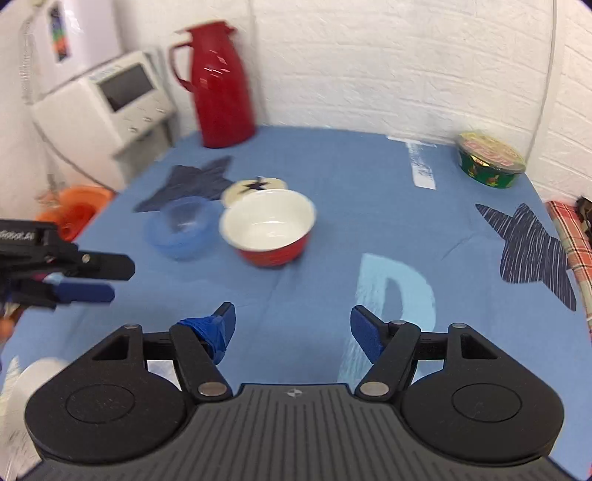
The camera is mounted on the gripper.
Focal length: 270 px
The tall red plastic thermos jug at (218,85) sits 51 centimeters from the camera.
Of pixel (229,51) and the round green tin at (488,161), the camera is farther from pixel (229,51).
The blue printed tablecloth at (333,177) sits 47 centimeters from the camera.
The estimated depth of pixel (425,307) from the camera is 28 centimeters.
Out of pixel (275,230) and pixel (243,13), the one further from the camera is pixel (243,13).
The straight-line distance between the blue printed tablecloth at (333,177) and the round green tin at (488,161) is 30 centimeters.
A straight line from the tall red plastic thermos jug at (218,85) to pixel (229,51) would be 8 centimeters long.
